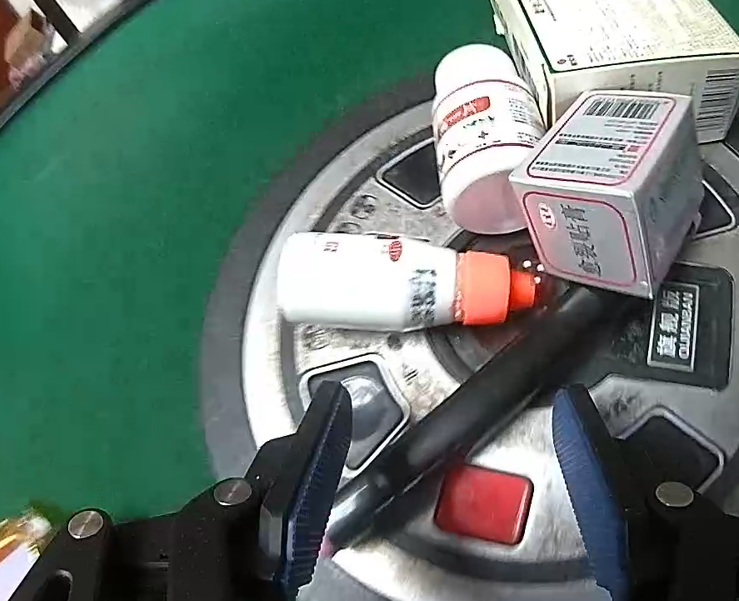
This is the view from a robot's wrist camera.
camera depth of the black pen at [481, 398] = 12.8 centimeters
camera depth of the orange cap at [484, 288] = 13.0 centimeters
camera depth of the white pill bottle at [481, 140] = 13.2 centimeters
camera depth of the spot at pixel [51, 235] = 24.4 centimeters
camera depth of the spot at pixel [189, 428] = 16.6 centimeters
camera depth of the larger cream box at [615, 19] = 12.8 centimeters
